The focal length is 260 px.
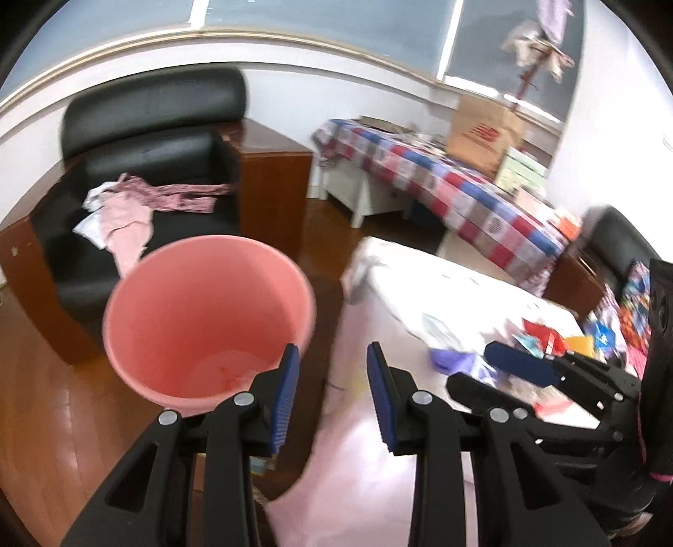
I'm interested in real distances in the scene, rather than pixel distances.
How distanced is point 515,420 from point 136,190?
3.009ft

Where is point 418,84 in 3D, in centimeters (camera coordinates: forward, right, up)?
(126.6, 55.2, 133.0)

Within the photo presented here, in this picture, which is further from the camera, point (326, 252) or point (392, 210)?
point (392, 210)

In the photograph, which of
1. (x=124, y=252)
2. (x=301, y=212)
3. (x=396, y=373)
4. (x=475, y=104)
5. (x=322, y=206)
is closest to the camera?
(x=396, y=373)

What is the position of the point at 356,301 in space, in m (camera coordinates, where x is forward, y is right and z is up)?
(0.363, 0.031, -0.022)

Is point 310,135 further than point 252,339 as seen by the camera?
Yes

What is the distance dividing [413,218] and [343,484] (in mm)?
1609

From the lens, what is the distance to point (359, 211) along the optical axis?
134.6cm

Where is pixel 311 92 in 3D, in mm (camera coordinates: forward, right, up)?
(1079, -122, 1011)

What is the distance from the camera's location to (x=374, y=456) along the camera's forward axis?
0.185m

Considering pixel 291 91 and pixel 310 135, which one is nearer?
pixel 291 91

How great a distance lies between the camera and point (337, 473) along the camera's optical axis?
0.173m

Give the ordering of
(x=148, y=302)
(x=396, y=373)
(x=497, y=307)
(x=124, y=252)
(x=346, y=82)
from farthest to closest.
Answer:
1. (x=346, y=82)
2. (x=124, y=252)
3. (x=497, y=307)
4. (x=148, y=302)
5. (x=396, y=373)

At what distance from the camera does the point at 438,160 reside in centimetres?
92.8

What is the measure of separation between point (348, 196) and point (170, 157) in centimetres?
94.8

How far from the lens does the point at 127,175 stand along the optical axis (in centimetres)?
62.1

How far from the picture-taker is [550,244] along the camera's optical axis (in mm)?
584

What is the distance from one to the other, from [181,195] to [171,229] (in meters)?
0.130

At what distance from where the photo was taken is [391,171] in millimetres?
1030

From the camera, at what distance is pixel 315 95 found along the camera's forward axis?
1.102 meters

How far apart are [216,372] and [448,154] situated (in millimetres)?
1322

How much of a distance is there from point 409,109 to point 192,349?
1.873m

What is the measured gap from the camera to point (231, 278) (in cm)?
33.9
